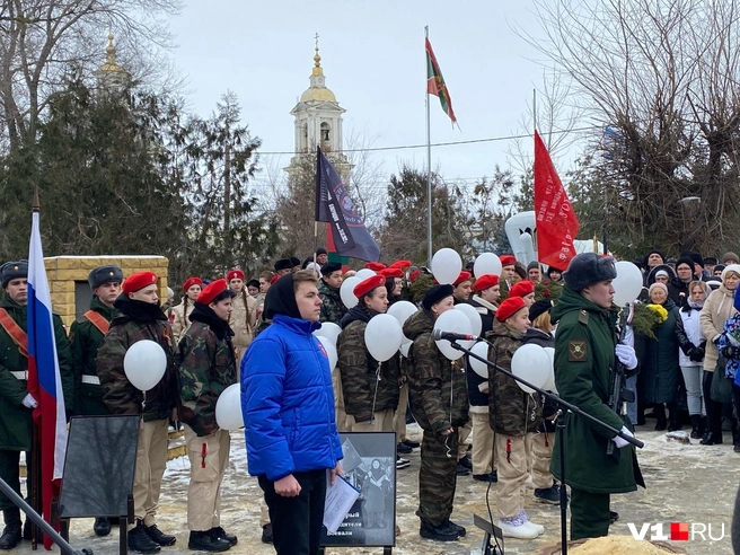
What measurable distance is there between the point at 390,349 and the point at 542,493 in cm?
202

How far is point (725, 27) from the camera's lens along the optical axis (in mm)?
18547

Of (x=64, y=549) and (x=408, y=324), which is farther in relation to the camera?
(x=408, y=324)

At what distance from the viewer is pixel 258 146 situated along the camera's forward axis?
1703 centimetres

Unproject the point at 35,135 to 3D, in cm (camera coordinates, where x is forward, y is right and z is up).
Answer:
(1777, -714, 302)

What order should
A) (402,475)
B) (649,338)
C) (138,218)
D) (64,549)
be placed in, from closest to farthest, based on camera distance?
(64,549) < (402,475) < (649,338) < (138,218)

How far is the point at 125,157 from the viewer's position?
15.8m

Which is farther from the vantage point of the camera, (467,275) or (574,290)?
(467,275)

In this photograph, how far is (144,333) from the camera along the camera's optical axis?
21.0 ft

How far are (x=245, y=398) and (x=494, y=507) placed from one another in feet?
12.4

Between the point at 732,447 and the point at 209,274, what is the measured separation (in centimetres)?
1041

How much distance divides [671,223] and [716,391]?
969 cm

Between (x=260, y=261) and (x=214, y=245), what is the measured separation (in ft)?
3.77

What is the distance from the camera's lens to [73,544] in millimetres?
6418

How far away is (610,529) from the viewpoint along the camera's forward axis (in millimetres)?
6516

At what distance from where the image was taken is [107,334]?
6367mm

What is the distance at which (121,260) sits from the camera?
955cm

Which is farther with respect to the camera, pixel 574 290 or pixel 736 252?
pixel 736 252

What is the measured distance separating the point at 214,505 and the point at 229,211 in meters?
11.2

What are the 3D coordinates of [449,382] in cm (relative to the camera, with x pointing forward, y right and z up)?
(624, 60, -79)

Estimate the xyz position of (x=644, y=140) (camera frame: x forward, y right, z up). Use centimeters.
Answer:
(1819, 601, 300)

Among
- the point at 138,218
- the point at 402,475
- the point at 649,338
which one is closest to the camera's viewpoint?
the point at 402,475

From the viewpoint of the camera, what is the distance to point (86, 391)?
22.1ft
